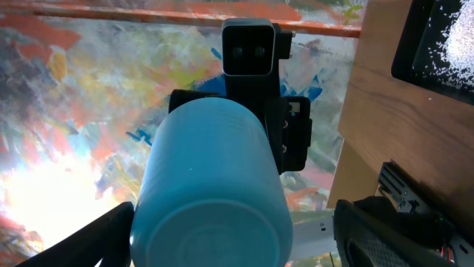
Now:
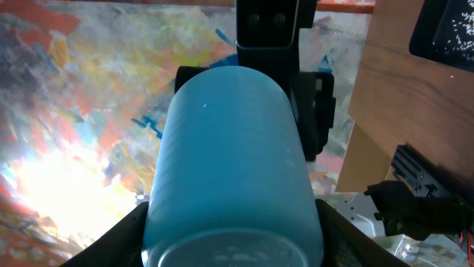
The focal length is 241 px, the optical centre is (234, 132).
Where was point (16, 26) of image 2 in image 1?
[17, 40]
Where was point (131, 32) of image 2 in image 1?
[129, 48]
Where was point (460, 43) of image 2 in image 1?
[435, 68]
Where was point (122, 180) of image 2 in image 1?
[114, 193]
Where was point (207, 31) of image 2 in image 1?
[203, 50]
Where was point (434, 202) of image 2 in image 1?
[416, 217]
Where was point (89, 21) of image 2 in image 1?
[89, 37]
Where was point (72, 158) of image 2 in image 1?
[63, 170]
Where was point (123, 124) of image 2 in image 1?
[117, 137]
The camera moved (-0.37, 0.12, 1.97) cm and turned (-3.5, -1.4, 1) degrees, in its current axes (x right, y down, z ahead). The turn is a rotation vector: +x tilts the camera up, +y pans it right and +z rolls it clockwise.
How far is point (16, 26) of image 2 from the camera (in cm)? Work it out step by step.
In image 1: (17, 40)
Lens distortion: small
Corrected for the turn = (17, 40) rotated by (3.5, 1.4, -1) degrees = (21, 29)
Parallax in x = 21 − 16 = 5 px, too small to triangulate
Estimated depth ≈ 84.6 cm
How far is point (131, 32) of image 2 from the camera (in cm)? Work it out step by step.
In image 1: (129, 48)
Lens distortion: small
Corrected for the turn = (129, 48) rotated by (3.5, 1.4, -1) degrees = (132, 34)
Parallax in y = 34 − 32 = 2 px, too small to triangulate
Estimated depth ≈ 83.8 cm
